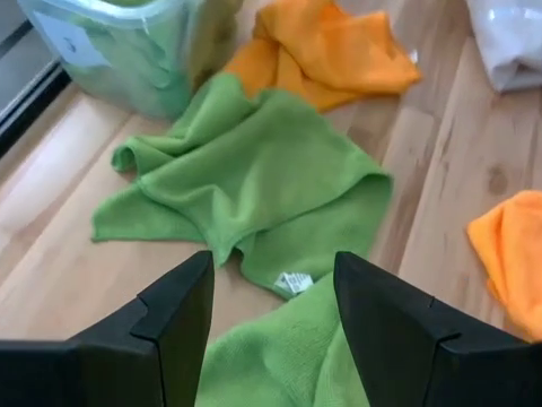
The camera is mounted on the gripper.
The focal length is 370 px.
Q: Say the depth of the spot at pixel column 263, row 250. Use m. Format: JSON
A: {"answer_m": 0.319}
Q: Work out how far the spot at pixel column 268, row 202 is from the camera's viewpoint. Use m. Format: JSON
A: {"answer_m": 0.332}
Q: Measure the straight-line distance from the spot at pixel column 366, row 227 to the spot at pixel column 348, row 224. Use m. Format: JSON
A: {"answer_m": 0.017}
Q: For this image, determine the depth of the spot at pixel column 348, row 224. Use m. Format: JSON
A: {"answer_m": 0.338}
